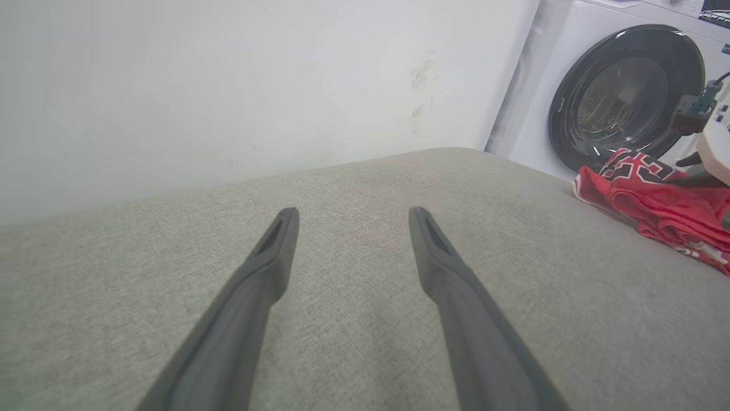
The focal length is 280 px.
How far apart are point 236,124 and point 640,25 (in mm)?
987

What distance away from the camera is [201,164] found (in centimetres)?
43.8

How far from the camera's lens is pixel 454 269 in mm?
75

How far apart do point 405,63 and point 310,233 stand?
542 millimetres

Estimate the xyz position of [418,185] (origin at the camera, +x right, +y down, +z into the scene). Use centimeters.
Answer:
(6.7, -1.4, 35.0)

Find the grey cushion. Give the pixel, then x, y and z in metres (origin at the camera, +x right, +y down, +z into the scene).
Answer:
(354, 354), at (-0.005, 0.077, 0.136)

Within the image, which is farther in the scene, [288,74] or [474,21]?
[474,21]

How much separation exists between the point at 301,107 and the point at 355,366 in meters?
0.467

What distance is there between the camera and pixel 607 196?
13.71 inches

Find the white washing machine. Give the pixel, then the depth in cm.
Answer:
(622, 108), 79.5 cm

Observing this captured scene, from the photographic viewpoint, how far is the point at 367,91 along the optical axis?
1.956 ft

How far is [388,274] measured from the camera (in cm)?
19.2

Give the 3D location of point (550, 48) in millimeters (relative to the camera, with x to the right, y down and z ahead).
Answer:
(524, -419, 773)

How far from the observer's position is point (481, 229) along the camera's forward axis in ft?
0.890

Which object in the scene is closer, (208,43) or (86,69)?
(86,69)

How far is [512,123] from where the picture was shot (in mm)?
912

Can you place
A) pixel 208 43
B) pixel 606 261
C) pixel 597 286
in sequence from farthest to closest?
1. pixel 208 43
2. pixel 606 261
3. pixel 597 286

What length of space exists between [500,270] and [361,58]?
485 mm

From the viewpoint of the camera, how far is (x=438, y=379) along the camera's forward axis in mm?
131
